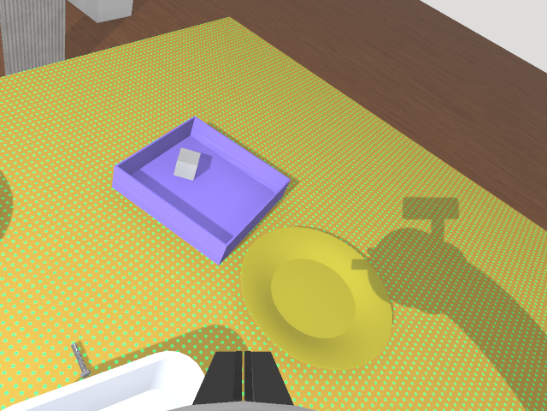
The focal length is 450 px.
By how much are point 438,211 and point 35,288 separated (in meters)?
0.597

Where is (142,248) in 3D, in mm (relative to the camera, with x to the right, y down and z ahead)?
(-151, 50, 511)

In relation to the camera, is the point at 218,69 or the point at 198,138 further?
the point at 218,69

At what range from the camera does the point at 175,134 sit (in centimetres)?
62.3

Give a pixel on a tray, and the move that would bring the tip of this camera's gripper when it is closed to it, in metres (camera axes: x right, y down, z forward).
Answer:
[211,190], offset (-0.074, -0.068, 0.464)

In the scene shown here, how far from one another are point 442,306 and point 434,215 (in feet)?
0.590

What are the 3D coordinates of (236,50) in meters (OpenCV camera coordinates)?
(-0.074, -0.308, 0.895)

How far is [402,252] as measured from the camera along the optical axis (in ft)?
2.154

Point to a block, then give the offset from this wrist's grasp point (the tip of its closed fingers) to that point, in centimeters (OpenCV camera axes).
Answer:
[186, 163], offset (-10.4, -10.2, 44.4)

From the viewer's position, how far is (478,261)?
699mm

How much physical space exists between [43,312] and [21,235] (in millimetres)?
97

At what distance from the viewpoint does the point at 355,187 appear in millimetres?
722

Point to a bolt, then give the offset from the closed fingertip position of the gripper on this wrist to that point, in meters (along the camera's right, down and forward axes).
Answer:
[80,361], offset (-0.166, 0.094, 0.258)

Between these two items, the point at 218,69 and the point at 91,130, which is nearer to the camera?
the point at 91,130

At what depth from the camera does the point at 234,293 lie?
1.685 feet

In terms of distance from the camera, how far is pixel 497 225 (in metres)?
0.779

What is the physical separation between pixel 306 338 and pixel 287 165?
291 millimetres

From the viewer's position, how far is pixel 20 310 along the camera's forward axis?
0.418m

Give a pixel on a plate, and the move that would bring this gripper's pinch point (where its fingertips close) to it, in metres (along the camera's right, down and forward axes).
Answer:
[316,298], offset (0.061, 0.063, 0.400)

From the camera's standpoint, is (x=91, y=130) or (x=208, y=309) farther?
(x=91, y=130)

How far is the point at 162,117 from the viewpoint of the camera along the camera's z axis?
680 mm
